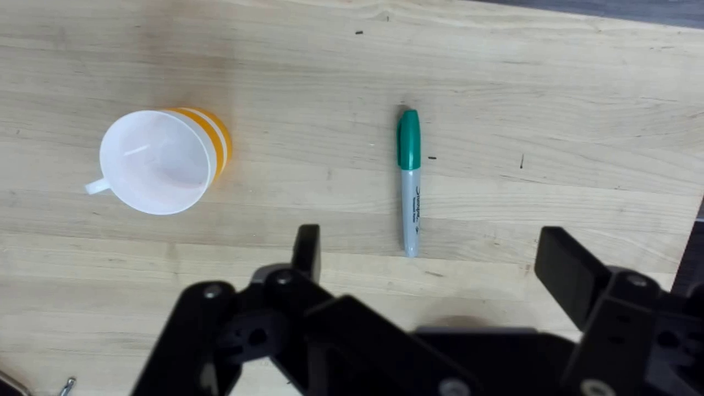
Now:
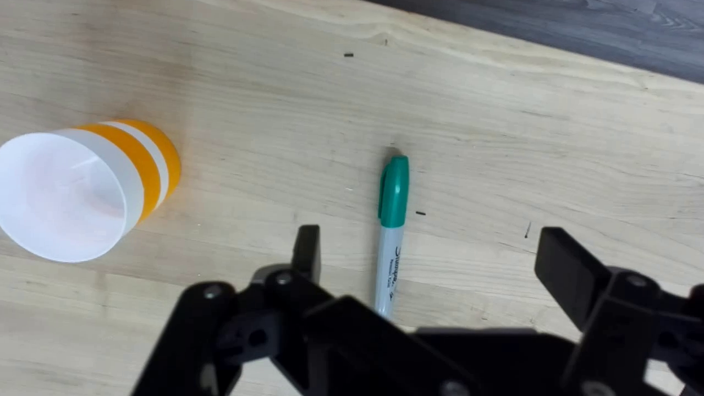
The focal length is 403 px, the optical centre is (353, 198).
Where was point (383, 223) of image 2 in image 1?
[403, 168]
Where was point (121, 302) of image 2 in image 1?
[190, 268]
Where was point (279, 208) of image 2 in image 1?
[315, 168]
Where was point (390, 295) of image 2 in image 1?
[416, 229]
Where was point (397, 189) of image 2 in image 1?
[411, 139]
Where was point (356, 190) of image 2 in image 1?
[377, 144]
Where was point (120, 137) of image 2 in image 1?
[191, 115]
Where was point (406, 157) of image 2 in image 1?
[415, 111]
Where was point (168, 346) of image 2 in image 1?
on the gripper
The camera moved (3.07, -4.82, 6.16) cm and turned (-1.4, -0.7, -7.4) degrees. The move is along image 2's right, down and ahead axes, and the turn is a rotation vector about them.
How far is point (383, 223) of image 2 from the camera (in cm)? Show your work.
In image 1: (403, 168)
Lens distortion: small
Corrected for the turn = (403, 168) rotated by (1.4, 0.7, 7.4) degrees = (412, 165)
Parallax in y = 165 − 223 = -58 px
Pixels from centre = 165 − 198 = -33 px
Depth = (focal length × move down − pixels from centre × move ahead) / parallax = (403 × (-4.82) − (-33) × 6.16) / (-58) = (-1942.46 − (-203.28)) / (-58) = -1739.18 / (-58) = 30.0 cm
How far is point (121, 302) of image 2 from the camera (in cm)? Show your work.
In image 1: (190, 268)
Lens distortion: small
Corrected for the turn = (190, 268) rotated by (1.4, 0.7, 7.4) degrees = (189, 237)
Parallax in x = 189 − 121 = 68 px
Pixels from centre = 189 − 353 = -164 px
Depth = (focal length × move right − pixels from centre × move ahead) / parallax = (403 × 3.07 − (-164) × 6.16) / 68 = (1237.21 − (-1010.24)) / 68 = 2247.45 / 68 = 33.1 cm
